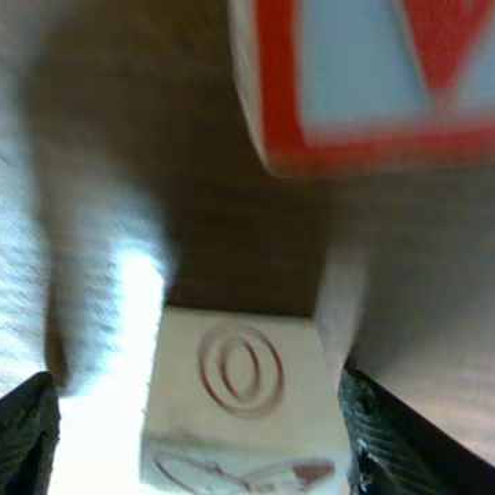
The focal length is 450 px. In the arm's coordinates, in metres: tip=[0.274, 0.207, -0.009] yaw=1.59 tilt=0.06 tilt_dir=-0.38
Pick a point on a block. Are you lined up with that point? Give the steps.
Block: at (244, 433)
Spot straight below the gripper: (189, 392)
Error right in the image ≈ 0.008 m
Error up in the image ≈ 0.020 m, ignoring height (the point only appears below the landing spot because of the viewpoint)
Image right, in the arm's axes = (cos(yaw), sin(yaw)) = (cos(1.59), sin(1.59)) = (-0.019, 1.000)
Image up, in the arm's axes = (-sin(yaw), cos(yaw)) = (-1.000, -0.019)
Move = error right * image right + error up * image up = 0.008 * (-0.019, 1.000) + 0.020 * (-1.000, -0.019) = (-0.020, 0.008) m
Goal = tip + move = (0.274, 0.207) + (-0.020, 0.008) = (0.254, 0.215) m
Distance to move = sqrt((-0.020)^2 + 0.008^2) = 0.022 m
Lined up (within 0.02 m)? 0.022 >= 0.02, so no
